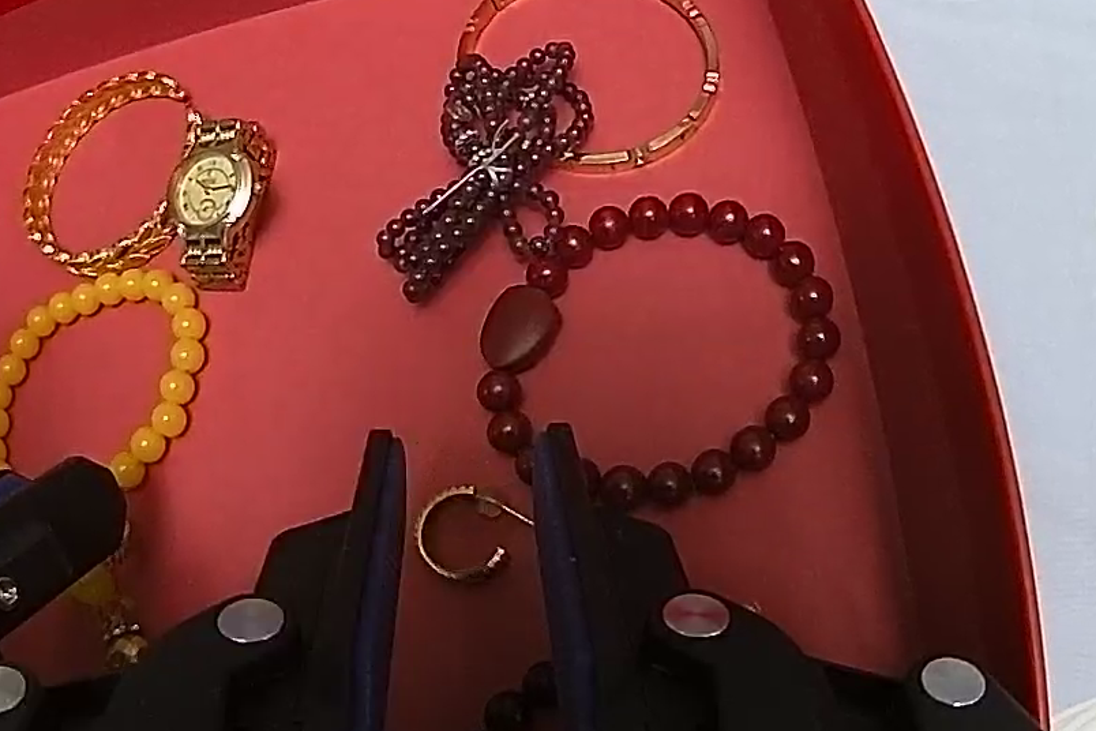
Range to the watch located at (216, 191)? Reply in plain English. The distance from the camera to the watch located at (216, 191) is 177 millimeters.
I'm curious how long the watch located at (216, 191) is. Reply in plain English. The maximum extent of the watch located at (216, 191) is roughly 37 millimeters.
